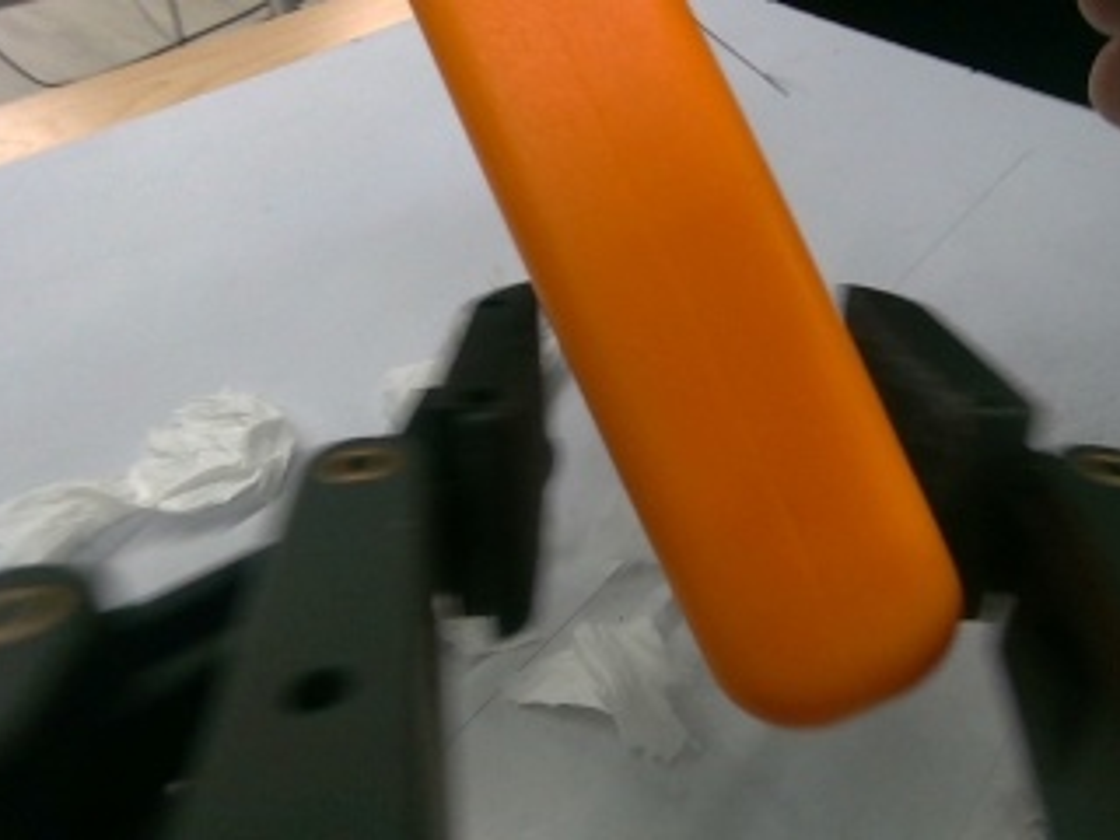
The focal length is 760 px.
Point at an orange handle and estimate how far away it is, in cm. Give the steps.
Position in the image: (722, 379)
Edges: (579, 383), (817, 273)
Apparent size = √((817 − 579)² + (383 − 273)²) = 262 px
Actual size ≈ 2.6 cm
Distance from the camera = focal length × actual size ÷ apparent size = 760 × 2.6 ÷ 262 = 7.5 cm
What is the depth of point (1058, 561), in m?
0.073
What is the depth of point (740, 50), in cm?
39.1
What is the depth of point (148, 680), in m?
0.067
